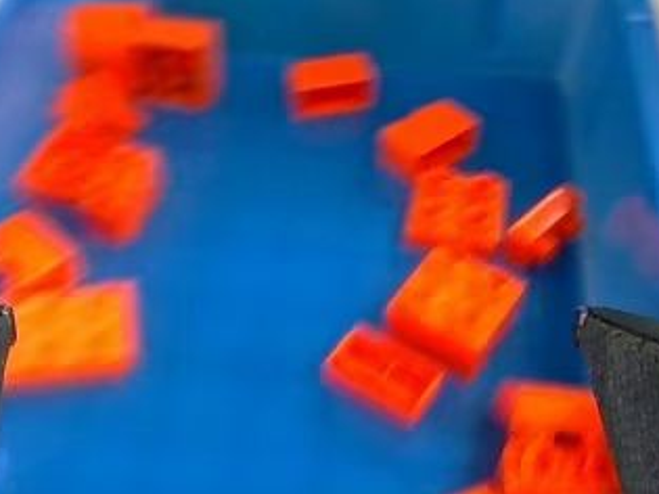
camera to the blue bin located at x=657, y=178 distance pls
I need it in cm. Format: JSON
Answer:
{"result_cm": 23.2}
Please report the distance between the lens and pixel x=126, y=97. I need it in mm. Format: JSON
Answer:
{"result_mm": 329}
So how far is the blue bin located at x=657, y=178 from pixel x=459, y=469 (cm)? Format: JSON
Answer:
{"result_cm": 9.4}
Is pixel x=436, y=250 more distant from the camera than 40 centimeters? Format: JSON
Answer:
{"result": false}
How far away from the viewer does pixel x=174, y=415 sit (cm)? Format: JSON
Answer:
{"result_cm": 23.7}
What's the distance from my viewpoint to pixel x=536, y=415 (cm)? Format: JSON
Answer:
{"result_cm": 21.4}
